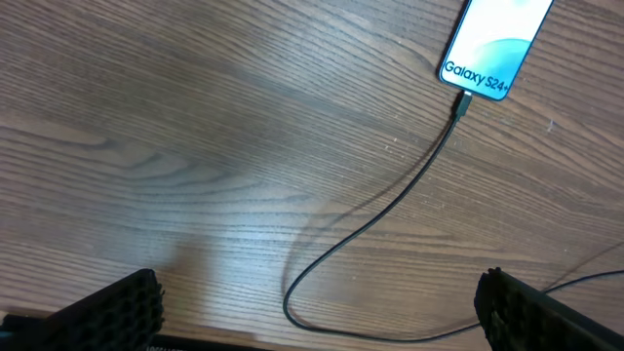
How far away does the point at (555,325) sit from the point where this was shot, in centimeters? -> 7 centimeters
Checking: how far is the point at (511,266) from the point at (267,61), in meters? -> 0.38 meters
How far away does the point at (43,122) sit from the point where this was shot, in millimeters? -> 252 millimeters
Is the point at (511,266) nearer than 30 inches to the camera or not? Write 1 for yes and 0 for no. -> 1
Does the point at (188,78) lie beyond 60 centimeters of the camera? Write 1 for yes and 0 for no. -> 0
